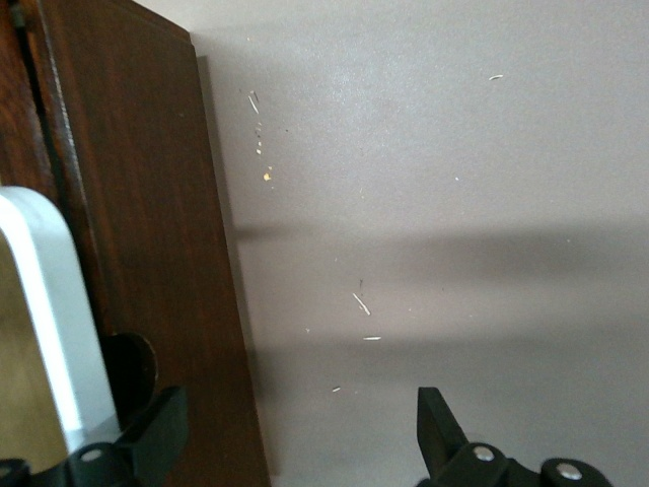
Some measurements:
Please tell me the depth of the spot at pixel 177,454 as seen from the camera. 0.142 m.
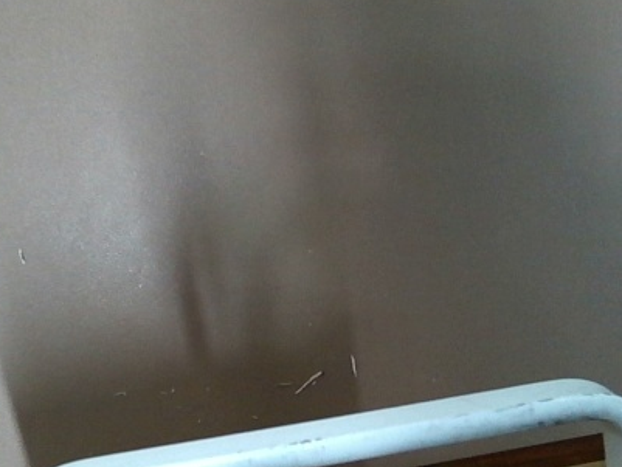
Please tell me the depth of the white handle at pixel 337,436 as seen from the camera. 0.153 m.
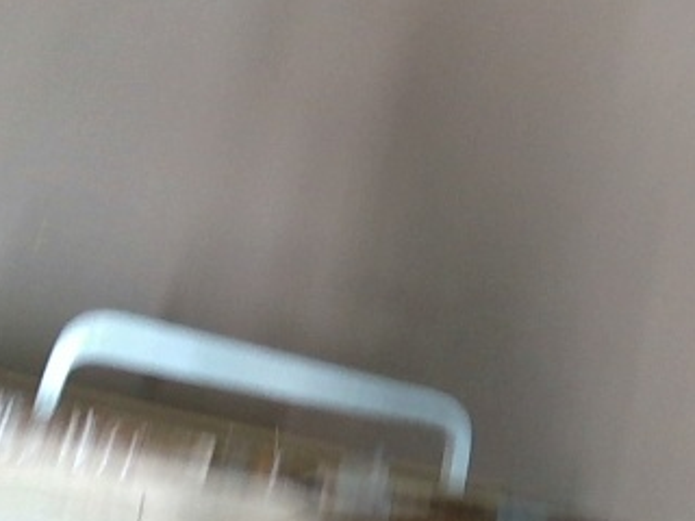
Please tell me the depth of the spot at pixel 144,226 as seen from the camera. 0.474 m.
